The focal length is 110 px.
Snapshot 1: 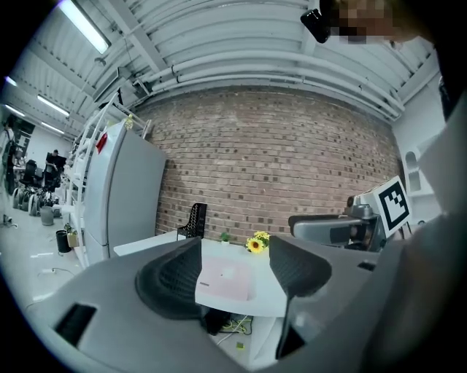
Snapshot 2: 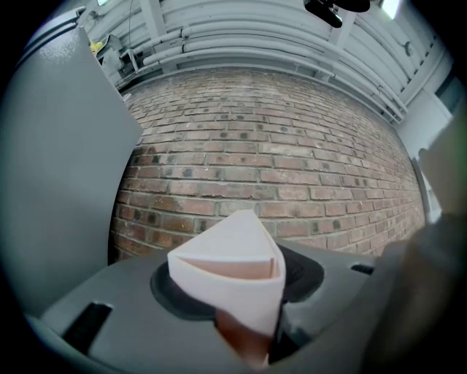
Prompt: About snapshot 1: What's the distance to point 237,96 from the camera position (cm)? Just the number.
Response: 108.9

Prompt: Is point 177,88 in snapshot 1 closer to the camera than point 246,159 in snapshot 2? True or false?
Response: false

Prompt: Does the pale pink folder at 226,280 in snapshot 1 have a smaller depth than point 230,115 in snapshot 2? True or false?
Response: true

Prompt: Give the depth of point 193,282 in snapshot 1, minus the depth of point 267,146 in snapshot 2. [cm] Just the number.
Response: -33.8

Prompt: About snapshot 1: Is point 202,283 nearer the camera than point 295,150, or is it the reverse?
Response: point 202,283

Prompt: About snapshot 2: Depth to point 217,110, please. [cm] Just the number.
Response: 48.7

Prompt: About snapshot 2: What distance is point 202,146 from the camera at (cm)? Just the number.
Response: 41.0

